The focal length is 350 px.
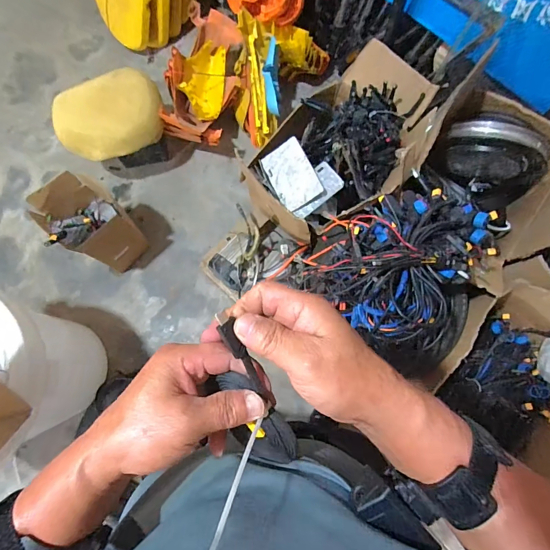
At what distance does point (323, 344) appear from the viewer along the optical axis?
230mm

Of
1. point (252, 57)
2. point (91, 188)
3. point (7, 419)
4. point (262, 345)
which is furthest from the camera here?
point (252, 57)

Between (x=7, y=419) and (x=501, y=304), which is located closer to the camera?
(x=7, y=419)

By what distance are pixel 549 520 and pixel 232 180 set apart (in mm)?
1359

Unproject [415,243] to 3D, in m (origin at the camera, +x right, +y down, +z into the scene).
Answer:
(0.277, -0.062, 0.697)

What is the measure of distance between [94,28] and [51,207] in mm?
1059

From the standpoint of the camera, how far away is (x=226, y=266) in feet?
3.700

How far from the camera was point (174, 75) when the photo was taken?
1232 millimetres

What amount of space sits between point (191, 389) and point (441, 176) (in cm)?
101.4

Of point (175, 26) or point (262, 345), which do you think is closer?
point (262, 345)

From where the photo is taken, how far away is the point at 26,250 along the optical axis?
52.73 inches

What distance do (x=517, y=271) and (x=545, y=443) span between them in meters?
0.433

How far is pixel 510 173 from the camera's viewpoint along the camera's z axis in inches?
37.15

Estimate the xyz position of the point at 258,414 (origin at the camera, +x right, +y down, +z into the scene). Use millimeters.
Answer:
(-12, 101, 255)

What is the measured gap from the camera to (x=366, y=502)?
0.251 metres

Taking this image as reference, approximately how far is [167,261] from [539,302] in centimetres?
117.9

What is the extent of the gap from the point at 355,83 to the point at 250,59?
15.94 inches

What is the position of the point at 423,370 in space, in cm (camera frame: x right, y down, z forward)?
(34.5, 22.1, 82.0)

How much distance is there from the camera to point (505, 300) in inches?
38.34

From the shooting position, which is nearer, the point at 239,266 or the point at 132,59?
the point at 239,266

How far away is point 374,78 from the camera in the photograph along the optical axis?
1076 millimetres

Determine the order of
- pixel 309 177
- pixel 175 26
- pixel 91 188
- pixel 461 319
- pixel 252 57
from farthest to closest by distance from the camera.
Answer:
pixel 175 26 → pixel 252 57 → pixel 91 188 → pixel 309 177 → pixel 461 319

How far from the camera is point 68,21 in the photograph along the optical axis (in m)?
1.526
